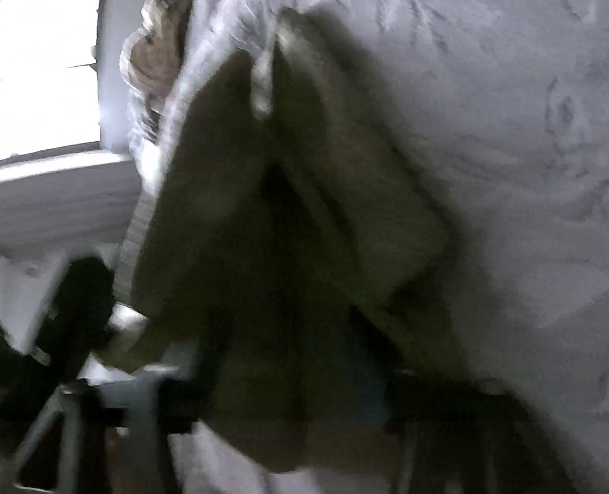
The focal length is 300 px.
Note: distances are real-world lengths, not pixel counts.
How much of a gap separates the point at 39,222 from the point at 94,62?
1233 millimetres

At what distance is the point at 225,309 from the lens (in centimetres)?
12.3

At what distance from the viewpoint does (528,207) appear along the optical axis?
0.047m

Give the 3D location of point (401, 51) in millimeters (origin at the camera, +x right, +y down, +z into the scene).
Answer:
(29, -55, 67)

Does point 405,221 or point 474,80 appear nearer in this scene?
point 474,80

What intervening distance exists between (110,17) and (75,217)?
144.4 cm

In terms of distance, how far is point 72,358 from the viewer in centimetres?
9.8

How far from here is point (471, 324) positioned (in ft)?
0.222

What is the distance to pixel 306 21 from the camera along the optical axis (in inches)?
3.93

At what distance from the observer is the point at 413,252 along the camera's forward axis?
0.081 metres

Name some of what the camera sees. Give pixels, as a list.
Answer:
- bright window [32,69]

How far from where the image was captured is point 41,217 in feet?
4.951

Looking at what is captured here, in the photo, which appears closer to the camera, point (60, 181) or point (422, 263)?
point (422, 263)

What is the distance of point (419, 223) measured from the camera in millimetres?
79

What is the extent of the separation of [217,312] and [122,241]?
2508 mm

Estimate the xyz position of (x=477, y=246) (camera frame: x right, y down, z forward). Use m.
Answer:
(0.042, 0.000, 0.063)

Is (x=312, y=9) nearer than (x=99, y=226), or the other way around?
(x=312, y=9)
